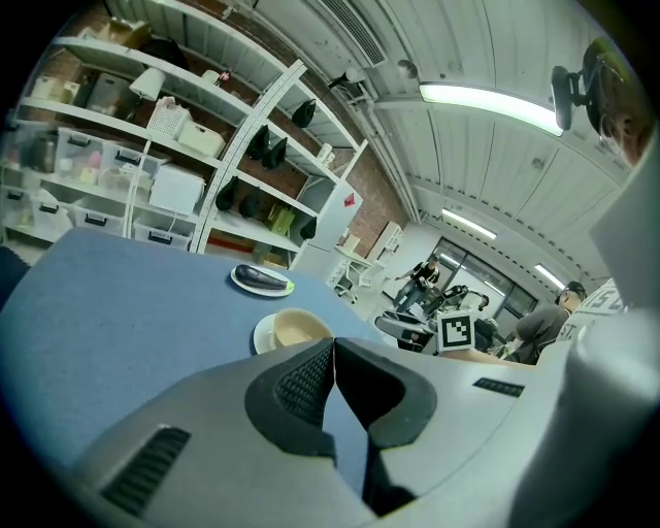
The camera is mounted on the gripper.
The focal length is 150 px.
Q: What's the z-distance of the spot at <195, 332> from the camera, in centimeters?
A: approximately 17.6 centimeters
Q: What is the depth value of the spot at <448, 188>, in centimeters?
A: approximately 243.8 centimeters
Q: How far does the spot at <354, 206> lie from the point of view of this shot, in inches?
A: approximately 74.0 inches
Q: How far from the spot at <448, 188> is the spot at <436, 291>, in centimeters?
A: approximately 290.3 centimeters
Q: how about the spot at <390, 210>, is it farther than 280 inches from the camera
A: no
